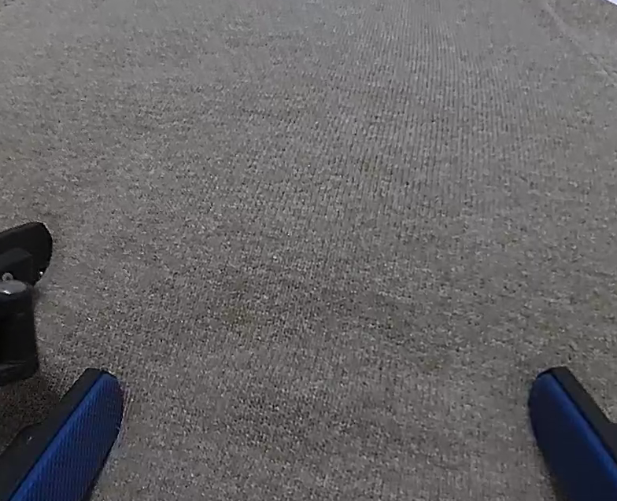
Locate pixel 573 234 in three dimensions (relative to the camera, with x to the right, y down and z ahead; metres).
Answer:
(0.071, -0.004, 0.117)

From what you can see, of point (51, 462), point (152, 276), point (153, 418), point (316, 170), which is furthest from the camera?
point (316, 170)

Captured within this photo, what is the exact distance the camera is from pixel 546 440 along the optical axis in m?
0.083

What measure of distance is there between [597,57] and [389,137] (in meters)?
0.132

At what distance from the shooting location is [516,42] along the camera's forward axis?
19.2 cm

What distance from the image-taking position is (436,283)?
109 millimetres

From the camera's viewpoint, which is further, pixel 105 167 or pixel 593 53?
pixel 593 53

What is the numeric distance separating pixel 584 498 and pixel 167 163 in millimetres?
139

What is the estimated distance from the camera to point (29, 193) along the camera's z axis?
0.136m

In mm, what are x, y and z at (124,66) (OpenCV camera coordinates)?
(-81, -79, 189)

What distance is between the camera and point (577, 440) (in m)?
0.075

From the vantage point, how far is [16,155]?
0.490ft

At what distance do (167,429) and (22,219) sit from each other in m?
0.084

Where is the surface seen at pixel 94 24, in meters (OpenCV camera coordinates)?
(-0.114, -0.118, 0.218)

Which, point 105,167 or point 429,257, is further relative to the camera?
point 105,167

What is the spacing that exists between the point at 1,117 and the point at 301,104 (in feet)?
0.410

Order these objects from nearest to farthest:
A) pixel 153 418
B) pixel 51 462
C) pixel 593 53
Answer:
pixel 51 462
pixel 153 418
pixel 593 53

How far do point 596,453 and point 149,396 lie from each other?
0.087m

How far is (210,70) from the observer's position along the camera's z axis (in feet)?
0.601

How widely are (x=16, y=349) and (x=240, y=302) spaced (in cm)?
5.1

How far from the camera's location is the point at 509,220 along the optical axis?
0.397 feet

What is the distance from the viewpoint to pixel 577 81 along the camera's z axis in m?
0.170

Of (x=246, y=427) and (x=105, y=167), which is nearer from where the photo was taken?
(x=246, y=427)
